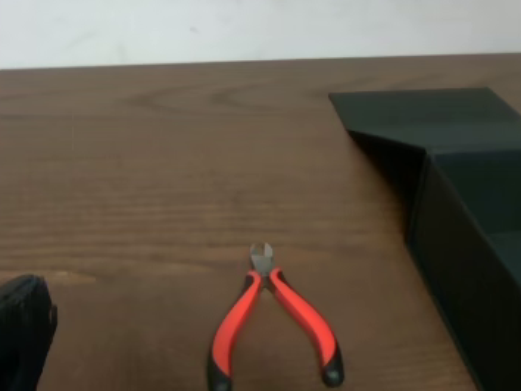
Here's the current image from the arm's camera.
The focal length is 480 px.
Operator: Estimate the left/right move needed to align the gripper with the pliers near (265, 277).
Robot: Left 0.5 inches.
Operator: At what distance from the camera does the pliers near (265, 277) appear?
Robot: 12.4 inches.
